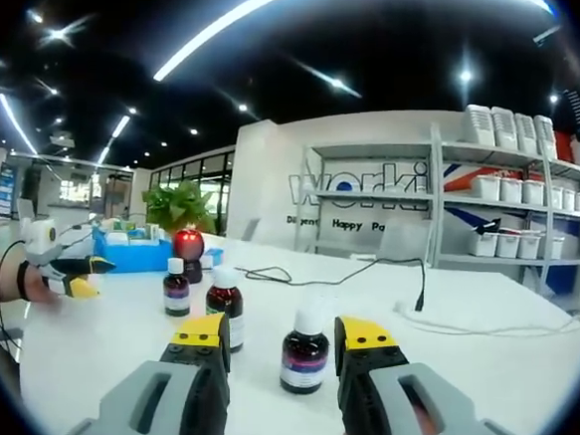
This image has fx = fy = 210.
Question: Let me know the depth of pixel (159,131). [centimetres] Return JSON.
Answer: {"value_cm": 401}

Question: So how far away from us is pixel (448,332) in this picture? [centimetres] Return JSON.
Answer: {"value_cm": 26}

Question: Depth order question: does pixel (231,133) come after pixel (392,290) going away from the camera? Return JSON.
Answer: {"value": true}

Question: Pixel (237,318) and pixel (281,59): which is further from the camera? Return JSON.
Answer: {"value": "pixel (281,59)"}

